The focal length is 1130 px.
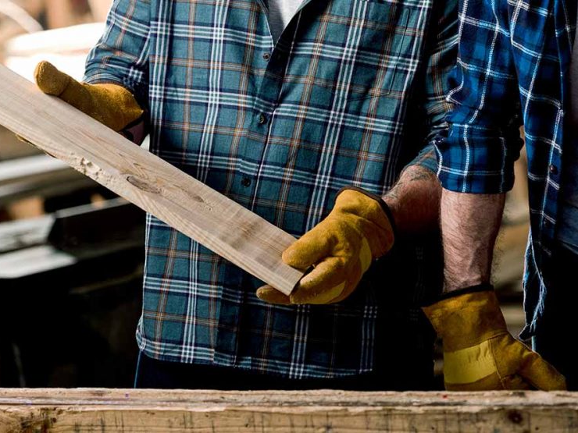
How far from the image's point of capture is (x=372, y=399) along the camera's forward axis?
1.43 m

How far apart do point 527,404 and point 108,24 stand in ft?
3.84

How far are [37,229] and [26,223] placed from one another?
147 mm

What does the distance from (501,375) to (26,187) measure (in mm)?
3423

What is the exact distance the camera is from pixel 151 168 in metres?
1.84

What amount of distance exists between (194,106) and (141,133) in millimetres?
156

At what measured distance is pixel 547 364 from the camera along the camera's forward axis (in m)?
1.80

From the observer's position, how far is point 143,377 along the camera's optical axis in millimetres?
2102

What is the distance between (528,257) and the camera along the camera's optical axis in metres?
1.90

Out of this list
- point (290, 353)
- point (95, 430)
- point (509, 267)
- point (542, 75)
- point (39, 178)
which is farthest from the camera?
point (509, 267)

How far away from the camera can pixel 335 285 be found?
1.79 m

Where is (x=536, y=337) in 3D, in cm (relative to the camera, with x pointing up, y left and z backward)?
(-20, -42, -191)

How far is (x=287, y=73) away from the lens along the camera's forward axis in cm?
199

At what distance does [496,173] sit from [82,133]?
672mm

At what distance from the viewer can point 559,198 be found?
5.91 ft

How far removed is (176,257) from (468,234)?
0.55m

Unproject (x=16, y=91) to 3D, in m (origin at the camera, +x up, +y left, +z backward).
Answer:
(0.21, 0.45, -1.86)

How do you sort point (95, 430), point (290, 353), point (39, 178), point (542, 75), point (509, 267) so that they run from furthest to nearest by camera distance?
1. point (509, 267)
2. point (39, 178)
3. point (290, 353)
4. point (542, 75)
5. point (95, 430)

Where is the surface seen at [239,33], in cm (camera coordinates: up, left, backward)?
(33, 9, -201)

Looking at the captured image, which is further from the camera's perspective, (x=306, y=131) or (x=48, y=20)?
(x=48, y=20)

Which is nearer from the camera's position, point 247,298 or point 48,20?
point 247,298

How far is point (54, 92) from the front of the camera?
1879 mm

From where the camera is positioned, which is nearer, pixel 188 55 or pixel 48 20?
pixel 188 55
